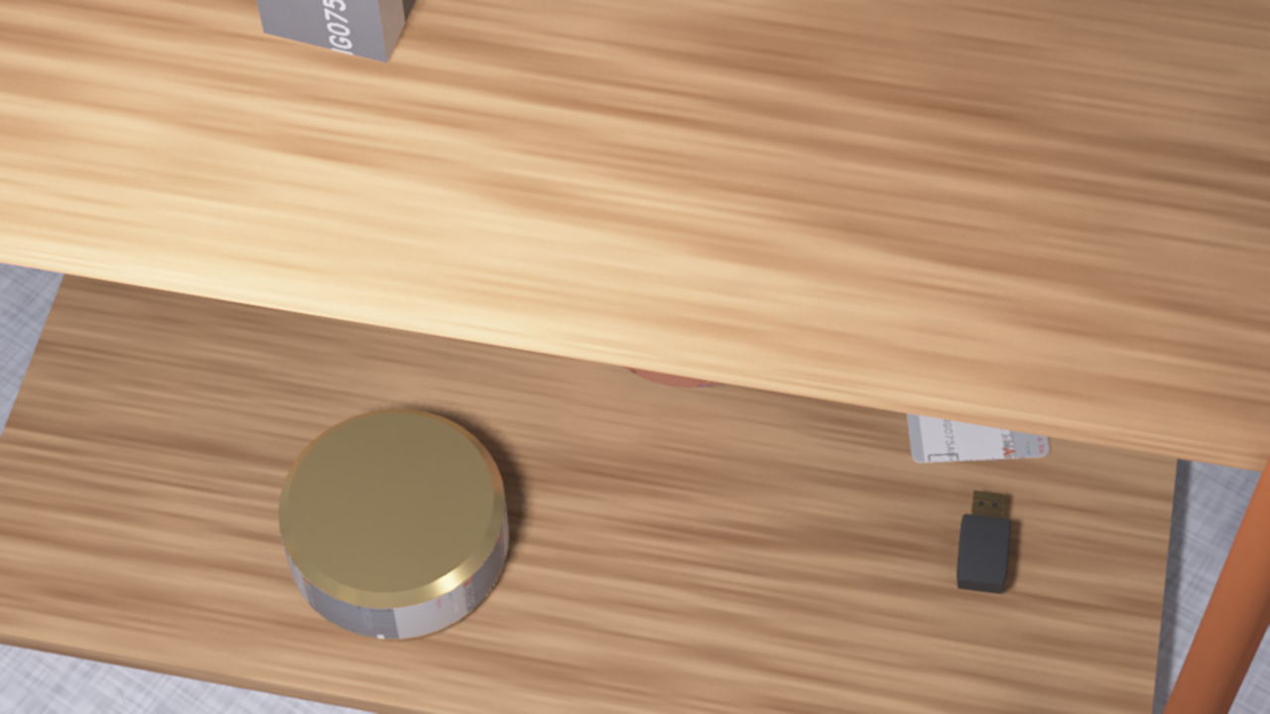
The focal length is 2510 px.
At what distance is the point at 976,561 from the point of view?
952 millimetres

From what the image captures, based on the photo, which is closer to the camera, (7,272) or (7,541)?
(7,541)

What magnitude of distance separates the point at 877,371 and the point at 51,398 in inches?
17.26

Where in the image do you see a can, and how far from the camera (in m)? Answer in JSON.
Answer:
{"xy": [394, 524], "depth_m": 0.933}

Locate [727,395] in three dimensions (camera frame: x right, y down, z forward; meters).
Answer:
(0.037, 0.015, 1.003)

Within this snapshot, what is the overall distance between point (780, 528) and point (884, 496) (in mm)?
43

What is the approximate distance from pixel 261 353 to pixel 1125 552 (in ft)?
1.15

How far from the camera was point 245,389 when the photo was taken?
1.01m

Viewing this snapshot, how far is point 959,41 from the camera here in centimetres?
74.6

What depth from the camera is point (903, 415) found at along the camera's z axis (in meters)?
1.00

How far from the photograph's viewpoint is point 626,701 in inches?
36.68

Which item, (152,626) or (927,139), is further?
(152,626)

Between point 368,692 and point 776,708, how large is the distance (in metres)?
0.15

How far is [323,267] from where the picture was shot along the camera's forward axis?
70.4cm

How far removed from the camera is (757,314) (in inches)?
27.34

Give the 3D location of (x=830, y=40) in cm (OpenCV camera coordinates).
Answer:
(5.8, -9.4, 74.6)

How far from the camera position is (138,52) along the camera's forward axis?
74.6 cm
